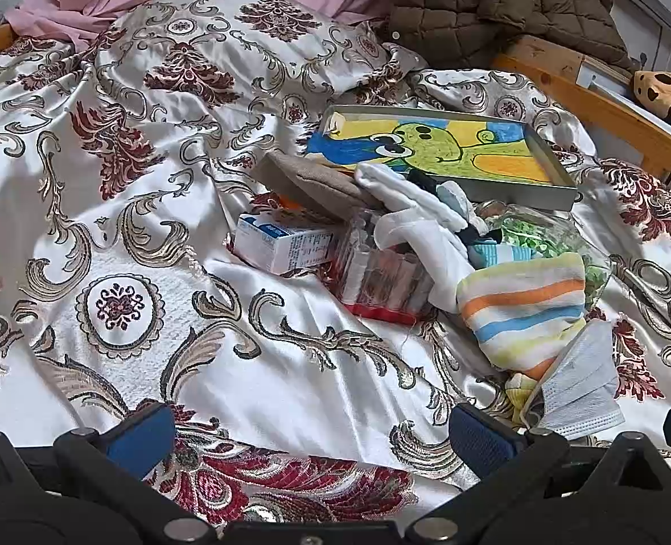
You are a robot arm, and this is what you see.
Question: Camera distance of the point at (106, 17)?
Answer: 73.7 centimetres from the camera.

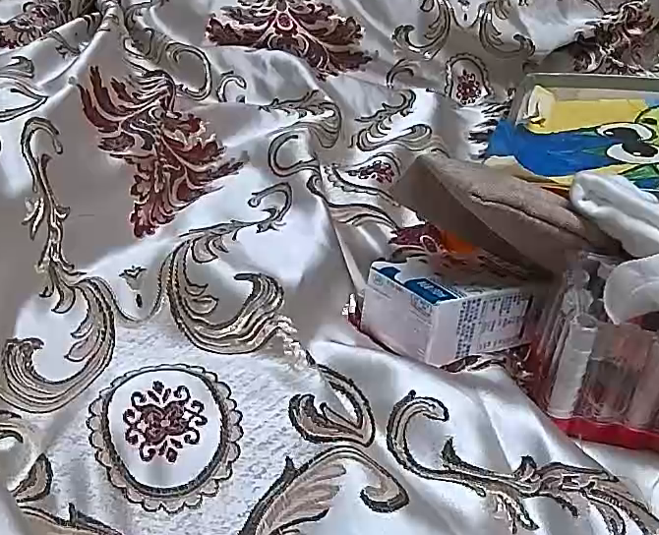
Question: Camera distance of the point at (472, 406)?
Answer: 29.9 centimetres from the camera.

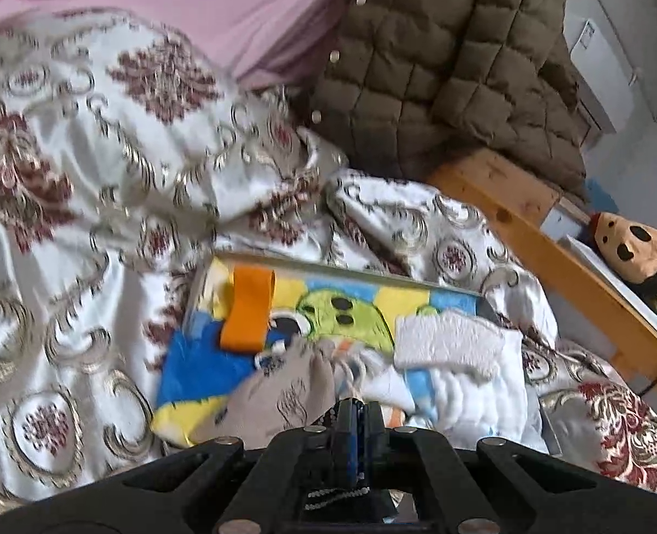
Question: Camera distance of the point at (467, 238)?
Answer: 61.2 centimetres from the camera.

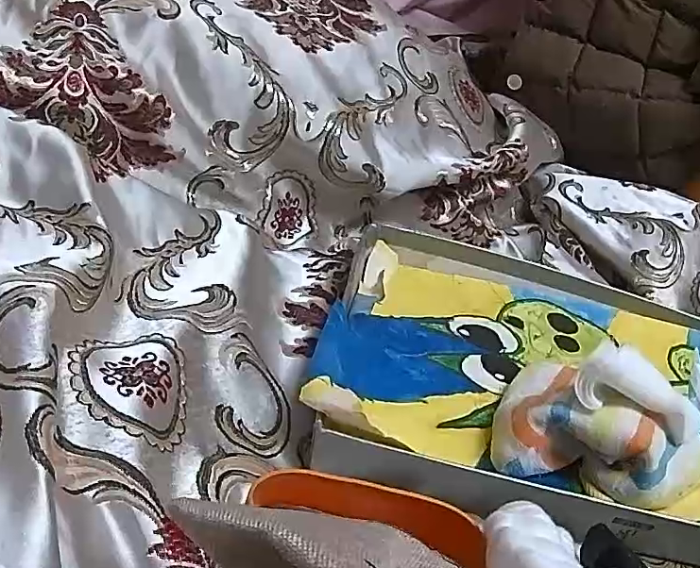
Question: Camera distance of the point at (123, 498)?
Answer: 25.1 centimetres from the camera.

